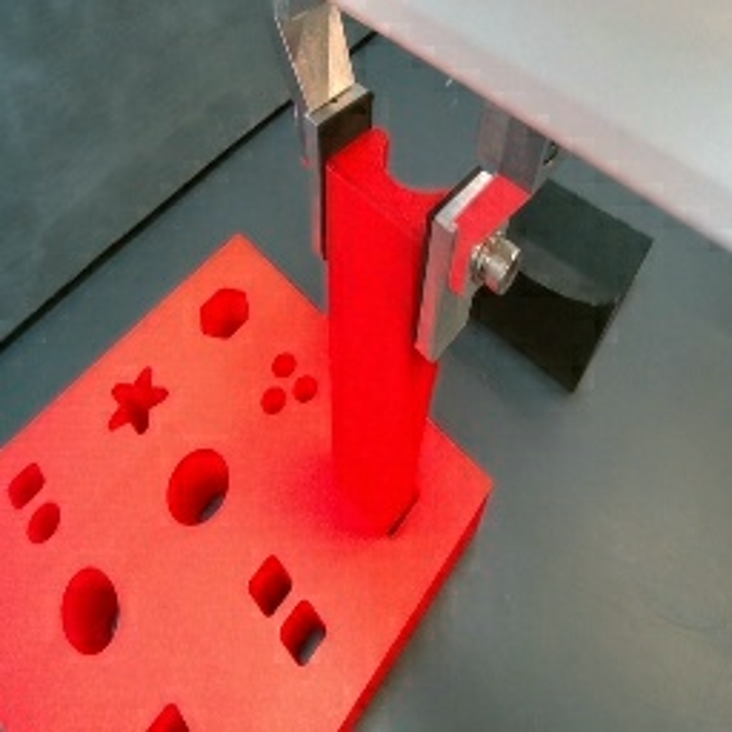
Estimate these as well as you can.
Estimate, in the real 3D scene, the distance from the spot at (161, 484) to the spot at (233, 144). A rough figure will do. Answer: I get 312 millimetres.
Okay, the spot at (233, 144) versus the spot at (538, 78): which one's closer to the camera? Answer: That would be the spot at (538, 78).
what's the real distance the spot at (187, 538) to the spot at (158, 284)
A rough figure will do. Answer: 211 millimetres or so.
Guess how far the spot at (161, 484) is from the lens. A rough figure will do. Answer: The depth is 250 millimetres.
Estimate the distance between the camera and the spot at (187, 538). A rough figure will do. Answer: Close to 236 millimetres.
The spot at (35, 98) vs the spot at (524, 518): how much deeper into the scene is the first? A rough figure will do. Answer: It's 89 millimetres deeper.
Need depth of the spot at (158, 284) from the camera. A rough figure will do. Answer: Roughly 386 millimetres from the viewpoint.
